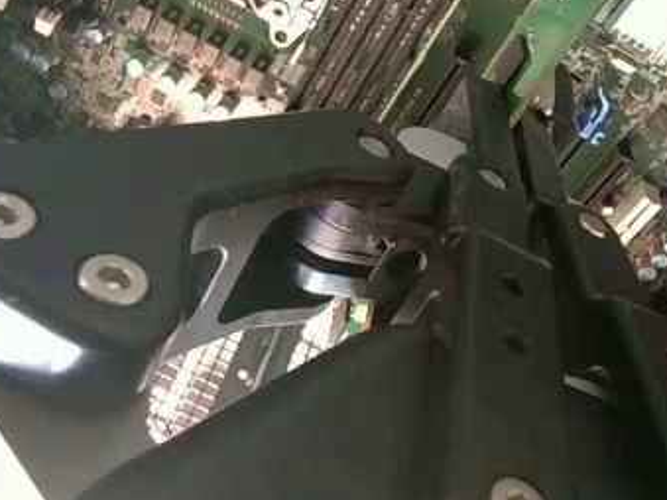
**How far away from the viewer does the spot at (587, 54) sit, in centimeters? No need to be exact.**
Around 30 cm

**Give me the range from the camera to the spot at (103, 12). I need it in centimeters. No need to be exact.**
Around 34 cm

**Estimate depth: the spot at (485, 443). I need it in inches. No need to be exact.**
Around 3 in

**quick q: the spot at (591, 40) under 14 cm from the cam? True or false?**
False

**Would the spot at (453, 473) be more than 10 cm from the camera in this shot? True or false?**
False

